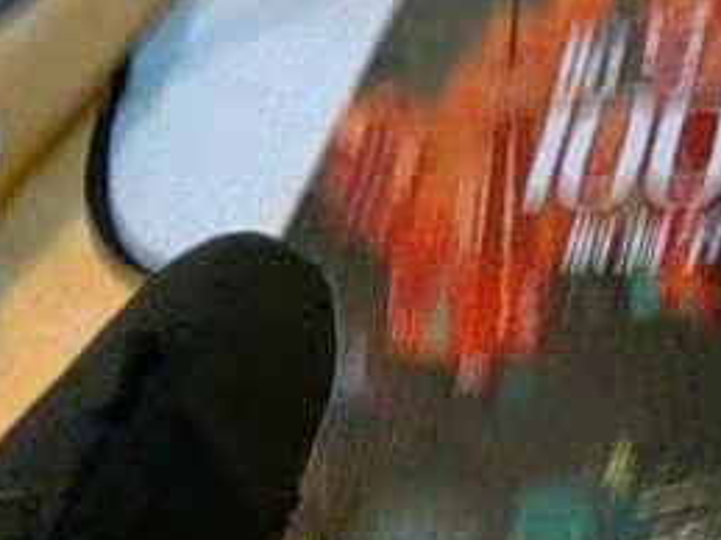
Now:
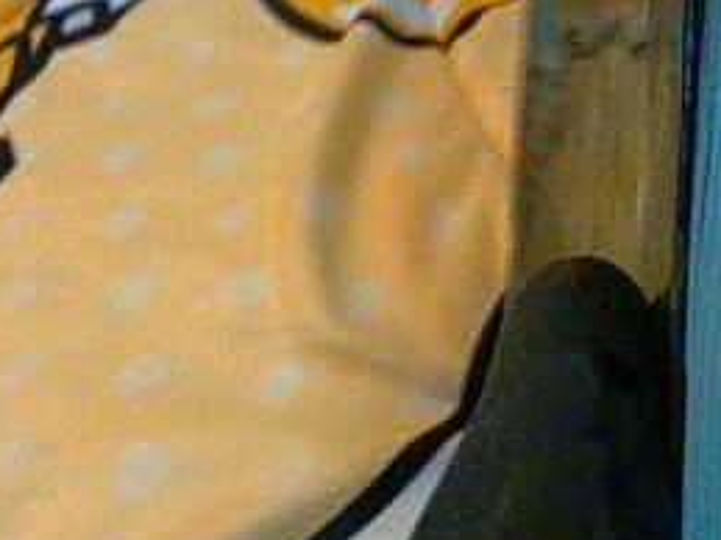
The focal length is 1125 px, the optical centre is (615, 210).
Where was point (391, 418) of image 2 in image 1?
out of view
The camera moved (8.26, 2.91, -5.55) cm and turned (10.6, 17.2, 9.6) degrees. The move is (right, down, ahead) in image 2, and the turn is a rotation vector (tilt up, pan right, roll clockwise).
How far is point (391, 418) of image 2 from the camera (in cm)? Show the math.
Match in image 1: out of view, so can't triangulate
Estimated depth ~ 20.4 cm
